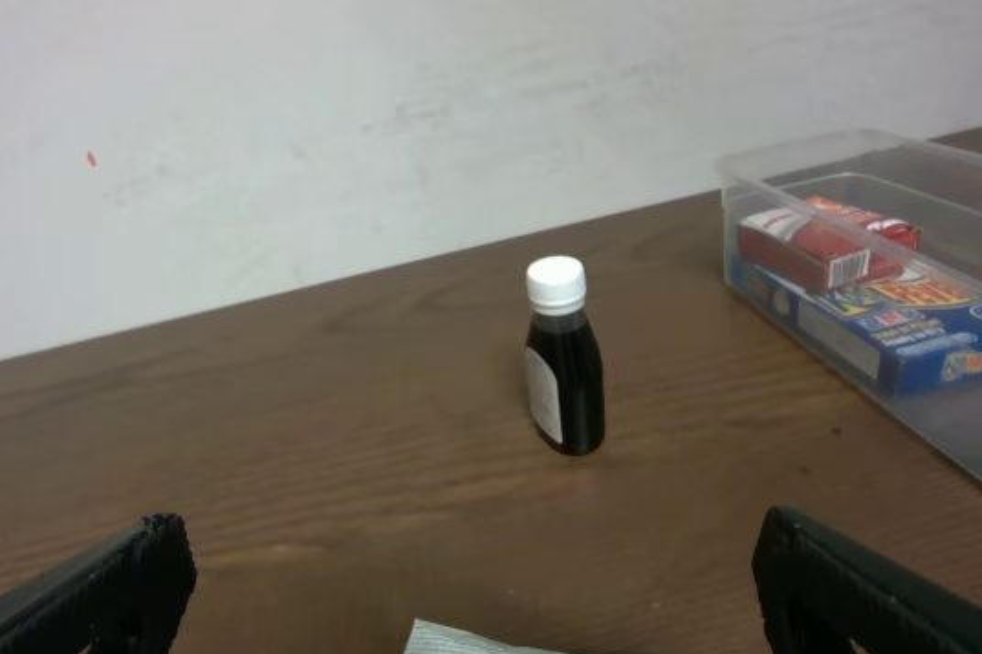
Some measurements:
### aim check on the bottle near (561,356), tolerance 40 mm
no

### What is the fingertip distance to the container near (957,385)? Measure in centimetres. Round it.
30

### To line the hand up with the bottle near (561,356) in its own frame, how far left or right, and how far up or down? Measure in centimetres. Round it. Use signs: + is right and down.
[5, 8]

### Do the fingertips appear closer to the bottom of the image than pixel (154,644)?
no

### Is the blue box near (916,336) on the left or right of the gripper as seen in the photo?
right

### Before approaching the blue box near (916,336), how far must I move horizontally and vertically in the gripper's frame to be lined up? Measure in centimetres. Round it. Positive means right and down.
[24, 7]

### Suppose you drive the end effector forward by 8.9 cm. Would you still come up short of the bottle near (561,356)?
yes

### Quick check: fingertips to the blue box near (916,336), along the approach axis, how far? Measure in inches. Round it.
8

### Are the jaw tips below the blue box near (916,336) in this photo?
yes

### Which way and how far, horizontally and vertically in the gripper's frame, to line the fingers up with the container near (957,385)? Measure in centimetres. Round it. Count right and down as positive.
[24, 8]

